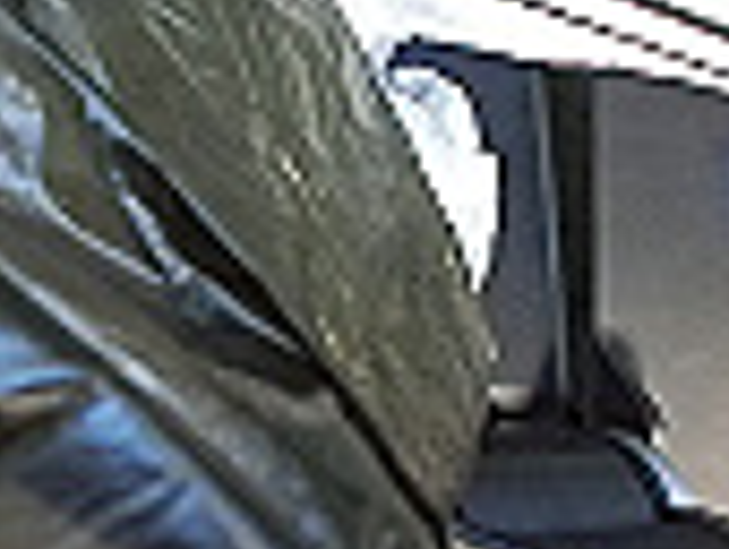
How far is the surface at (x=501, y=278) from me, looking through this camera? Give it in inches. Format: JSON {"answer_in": 21.3}
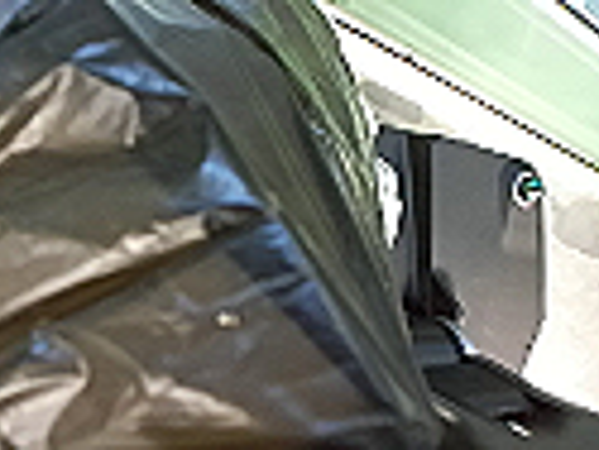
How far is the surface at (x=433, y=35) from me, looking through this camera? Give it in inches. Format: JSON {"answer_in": 31.3}
